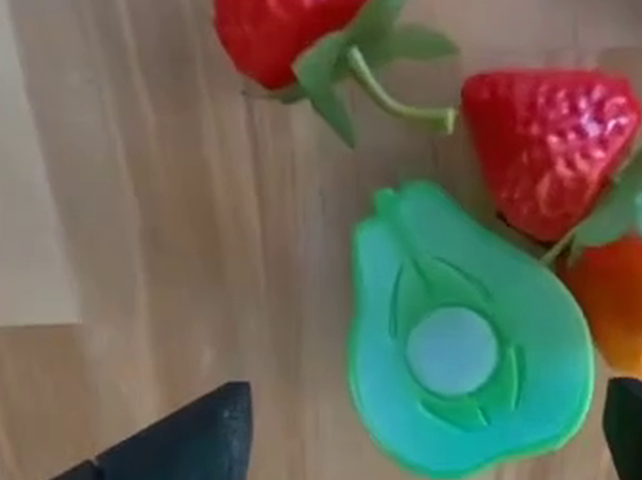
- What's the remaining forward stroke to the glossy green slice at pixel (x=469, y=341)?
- The approach-axis offset between the TCP and the glossy green slice at pixel (x=469, y=341) is 0.5 in.
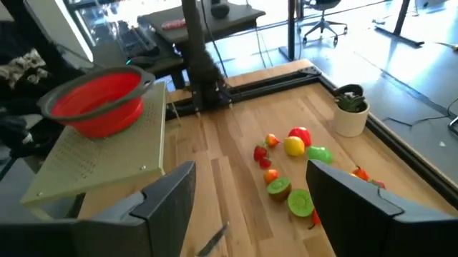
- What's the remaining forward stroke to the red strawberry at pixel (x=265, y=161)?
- The approach-axis offset between the TCP and the red strawberry at pixel (x=265, y=161) is 14.9 in.
